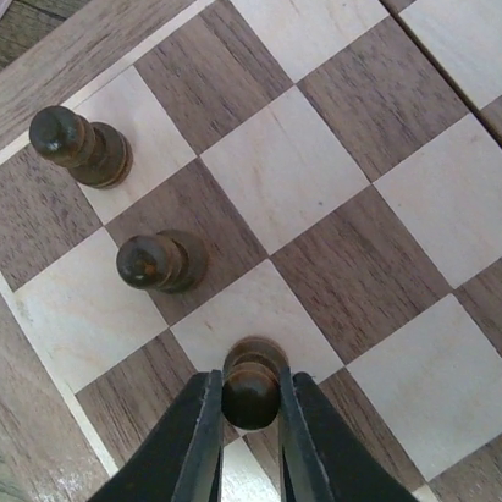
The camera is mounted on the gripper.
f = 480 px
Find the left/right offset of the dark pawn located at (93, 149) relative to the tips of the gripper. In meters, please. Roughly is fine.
left 0.03 meters
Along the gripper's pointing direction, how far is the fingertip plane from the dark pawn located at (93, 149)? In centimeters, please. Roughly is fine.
around 3 centimeters
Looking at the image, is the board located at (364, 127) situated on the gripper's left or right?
right
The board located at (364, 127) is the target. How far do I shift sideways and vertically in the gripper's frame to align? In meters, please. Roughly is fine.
right 0.03 meters, then up 0.05 meters
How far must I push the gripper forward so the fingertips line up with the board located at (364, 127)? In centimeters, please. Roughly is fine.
around 4 centimeters
